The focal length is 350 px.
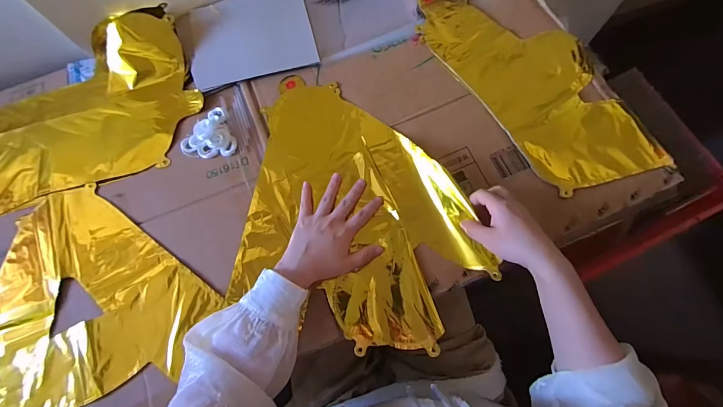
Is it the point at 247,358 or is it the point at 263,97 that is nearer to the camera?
the point at 247,358

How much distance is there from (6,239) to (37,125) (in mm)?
180

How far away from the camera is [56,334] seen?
45.5 centimetres

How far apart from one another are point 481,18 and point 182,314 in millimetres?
631

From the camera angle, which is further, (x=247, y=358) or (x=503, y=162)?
(x=503, y=162)

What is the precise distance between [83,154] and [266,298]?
1.263 ft

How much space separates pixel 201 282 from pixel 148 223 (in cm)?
12.1

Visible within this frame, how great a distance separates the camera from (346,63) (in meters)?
0.560

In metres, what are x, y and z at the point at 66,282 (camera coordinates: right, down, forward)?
(-0.401, 0.108, 0.472)

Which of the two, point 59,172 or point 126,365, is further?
point 59,172

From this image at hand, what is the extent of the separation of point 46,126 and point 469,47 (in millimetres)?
680

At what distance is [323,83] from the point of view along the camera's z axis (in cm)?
55.0

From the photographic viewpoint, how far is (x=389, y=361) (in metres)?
0.622

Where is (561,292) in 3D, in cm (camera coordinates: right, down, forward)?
(22.1, 9.9, 38.5)

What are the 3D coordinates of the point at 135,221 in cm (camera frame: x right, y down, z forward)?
(-32.0, 2.5, 49.2)

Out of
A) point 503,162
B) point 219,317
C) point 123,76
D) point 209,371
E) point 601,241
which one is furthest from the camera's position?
point 601,241

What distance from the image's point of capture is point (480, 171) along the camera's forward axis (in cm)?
50.1

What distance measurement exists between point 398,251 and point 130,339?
367 mm

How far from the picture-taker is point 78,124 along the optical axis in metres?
0.548

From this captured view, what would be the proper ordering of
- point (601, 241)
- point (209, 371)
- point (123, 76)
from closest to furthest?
point (209, 371) → point (123, 76) → point (601, 241)

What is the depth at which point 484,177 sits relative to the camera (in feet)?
1.632

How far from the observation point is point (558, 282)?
38.3 centimetres

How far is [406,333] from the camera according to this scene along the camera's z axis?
1.438 feet
